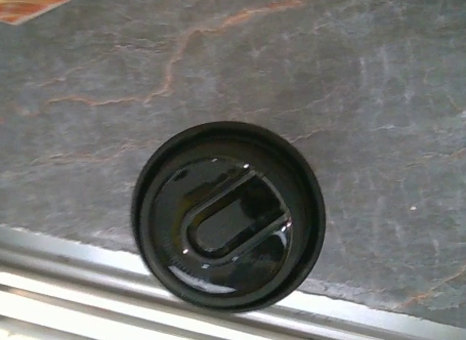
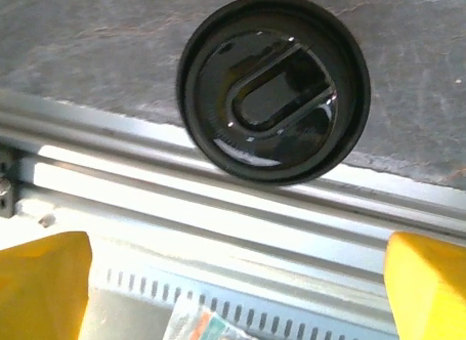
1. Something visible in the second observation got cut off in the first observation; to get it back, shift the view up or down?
Down.
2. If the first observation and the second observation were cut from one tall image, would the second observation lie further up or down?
Down.
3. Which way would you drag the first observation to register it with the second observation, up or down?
Up.
